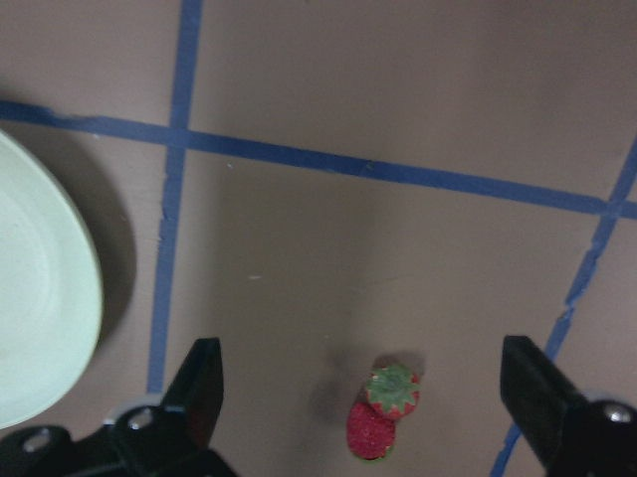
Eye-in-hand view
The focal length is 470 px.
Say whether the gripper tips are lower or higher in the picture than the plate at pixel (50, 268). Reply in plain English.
In the picture, the gripper tips appear lower than the plate at pixel (50, 268).
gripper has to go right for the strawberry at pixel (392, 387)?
Yes
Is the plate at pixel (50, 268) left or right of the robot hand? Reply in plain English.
It's left for the plate at pixel (50, 268).
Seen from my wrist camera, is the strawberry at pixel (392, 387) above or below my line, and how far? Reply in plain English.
Looks like 2.7 inches down.
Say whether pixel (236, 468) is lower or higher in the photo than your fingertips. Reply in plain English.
Pixel (236, 468) is lower in the photo.
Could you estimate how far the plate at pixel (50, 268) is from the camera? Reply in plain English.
9.9 inches.
